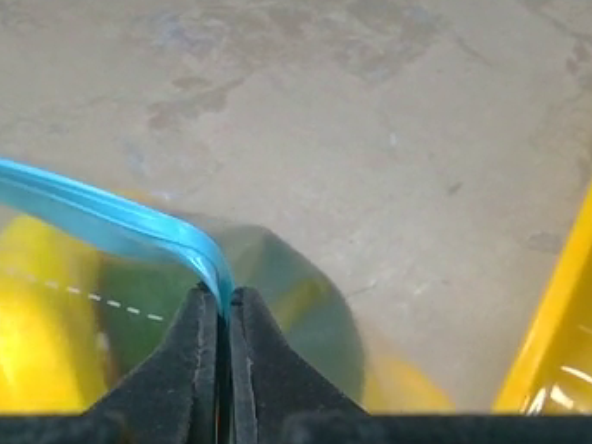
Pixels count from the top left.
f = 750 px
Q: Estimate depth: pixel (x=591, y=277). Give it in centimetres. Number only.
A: 43.1
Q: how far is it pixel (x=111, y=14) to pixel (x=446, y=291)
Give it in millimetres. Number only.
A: 343
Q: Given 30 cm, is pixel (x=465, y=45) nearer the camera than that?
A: no
